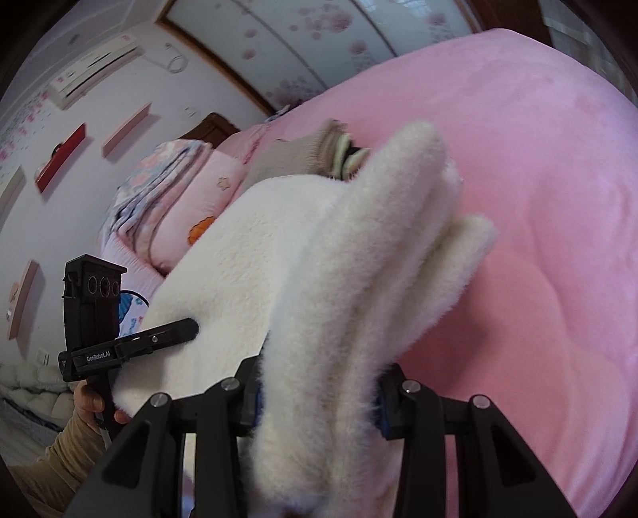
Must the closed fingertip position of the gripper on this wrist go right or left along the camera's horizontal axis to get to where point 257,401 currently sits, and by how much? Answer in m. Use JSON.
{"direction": "left", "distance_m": 0.022}

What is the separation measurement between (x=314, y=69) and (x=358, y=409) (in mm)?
2308

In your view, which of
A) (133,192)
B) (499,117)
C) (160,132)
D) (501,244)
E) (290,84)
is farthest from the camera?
(290,84)

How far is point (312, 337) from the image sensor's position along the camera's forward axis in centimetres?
7.4

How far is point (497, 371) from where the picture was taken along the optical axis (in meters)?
0.160

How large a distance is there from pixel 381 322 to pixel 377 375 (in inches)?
0.79

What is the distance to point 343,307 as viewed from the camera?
2.99 inches

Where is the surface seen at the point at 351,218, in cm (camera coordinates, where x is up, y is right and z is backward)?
(1.7, 1.0, -7.5)

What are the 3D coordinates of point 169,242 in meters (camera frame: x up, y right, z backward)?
(0.118, -0.557, -0.778)

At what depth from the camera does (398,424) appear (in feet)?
0.199

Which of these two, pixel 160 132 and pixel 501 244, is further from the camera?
pixel 160 132

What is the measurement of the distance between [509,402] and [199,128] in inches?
80.04

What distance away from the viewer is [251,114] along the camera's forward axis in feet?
6.270

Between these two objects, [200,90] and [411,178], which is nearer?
[411,178]

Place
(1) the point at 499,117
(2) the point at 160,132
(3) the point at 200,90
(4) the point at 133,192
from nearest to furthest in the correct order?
(1) the point at 499,117 → (4) the point at 133,192 → (2) the point at 160,132 → (3) the point at 200,90

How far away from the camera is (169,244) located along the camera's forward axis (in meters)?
0.779

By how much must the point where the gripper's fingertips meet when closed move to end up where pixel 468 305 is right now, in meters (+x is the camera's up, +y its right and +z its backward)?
(0.005, 0.146, -0.078)

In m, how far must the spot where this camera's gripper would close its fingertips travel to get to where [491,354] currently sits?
0.163

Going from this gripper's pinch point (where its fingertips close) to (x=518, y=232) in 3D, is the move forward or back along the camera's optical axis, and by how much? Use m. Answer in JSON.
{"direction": "forward", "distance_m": 0.066}

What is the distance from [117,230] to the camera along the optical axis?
62.8 cm

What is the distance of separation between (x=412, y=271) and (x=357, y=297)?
0.025 meters

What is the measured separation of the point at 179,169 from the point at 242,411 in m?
1.038

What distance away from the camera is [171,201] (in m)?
0.804

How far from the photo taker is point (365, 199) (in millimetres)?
75

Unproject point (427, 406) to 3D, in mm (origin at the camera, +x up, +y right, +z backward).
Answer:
(-42, 34, -64)

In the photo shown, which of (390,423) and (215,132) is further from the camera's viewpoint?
(215,132)

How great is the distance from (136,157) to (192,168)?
0.818 meters
